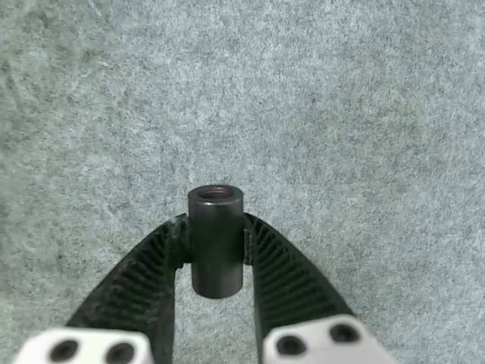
1. Can you estimate how wide the black sleeve at (216,254) actually is? Give it in meters.
about 0.020 m
2. Tell me how long the black sleeve at (216,254) is, end to end. Give it in meters.
about 0.044 m
3. How far into the scene is the black sleeve at (216,254), counting from the camera? Give it in meters.
about 0.126 m
